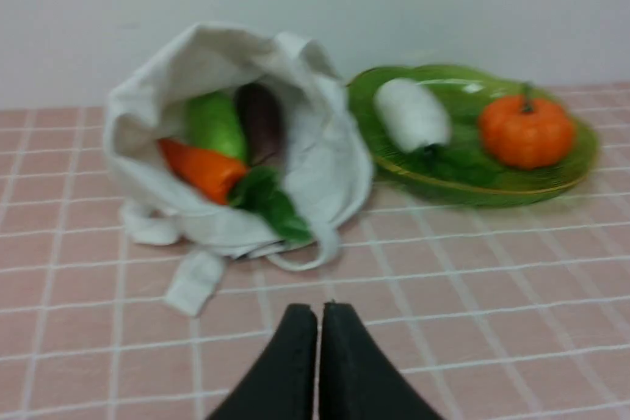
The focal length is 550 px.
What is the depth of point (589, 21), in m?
0.65
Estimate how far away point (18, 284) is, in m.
0.38
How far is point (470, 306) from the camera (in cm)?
39.3
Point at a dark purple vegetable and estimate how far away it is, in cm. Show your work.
Pixel: (259, 109)
Endpoints: (243, 131), (283, 120)
Apparent span = sqrt((283 - 243)^2 + (131 - 120)^2) = 41 px
Physical span ≈ 3.6 cm
Distance from the camera = focal length * physical span / apparent span = 550 * 3.6 / 41 = 48.3 cm
